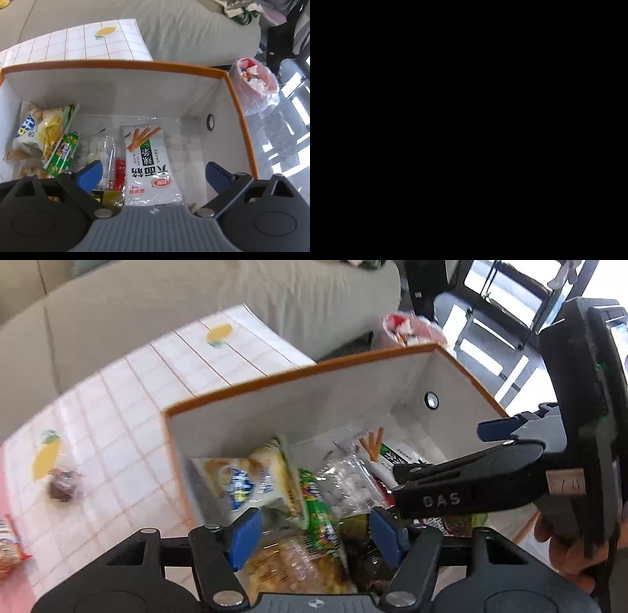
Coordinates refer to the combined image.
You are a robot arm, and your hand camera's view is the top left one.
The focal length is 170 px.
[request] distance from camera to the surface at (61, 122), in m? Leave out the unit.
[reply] 0.200
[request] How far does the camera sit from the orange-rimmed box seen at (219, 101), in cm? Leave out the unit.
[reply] 20.7
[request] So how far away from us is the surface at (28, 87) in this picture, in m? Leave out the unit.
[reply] 0.187
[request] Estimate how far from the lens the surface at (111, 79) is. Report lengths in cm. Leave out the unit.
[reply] 19.3
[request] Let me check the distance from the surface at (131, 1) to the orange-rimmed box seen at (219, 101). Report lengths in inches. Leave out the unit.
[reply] 19.7
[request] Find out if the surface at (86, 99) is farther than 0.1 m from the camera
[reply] Yes.
